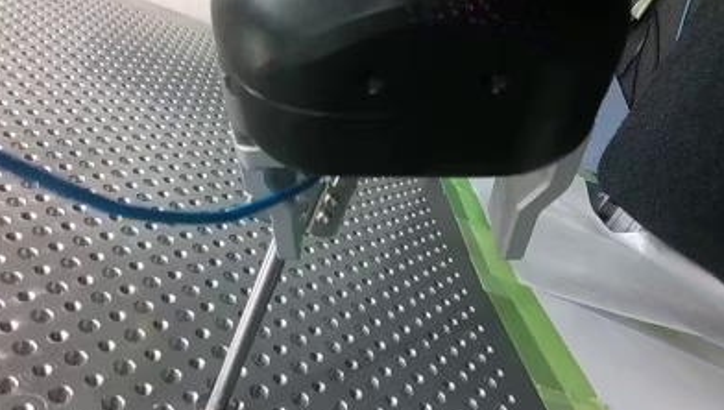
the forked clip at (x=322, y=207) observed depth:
7.4 in
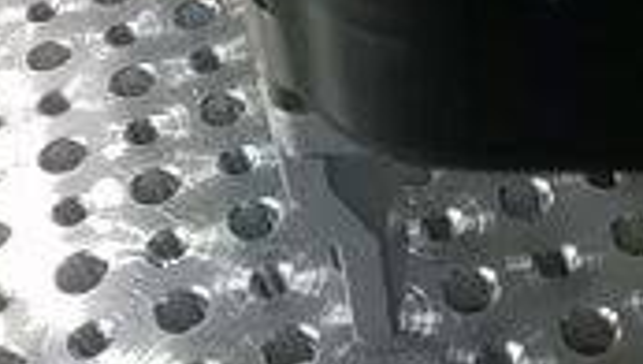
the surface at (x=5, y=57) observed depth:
9.3 in
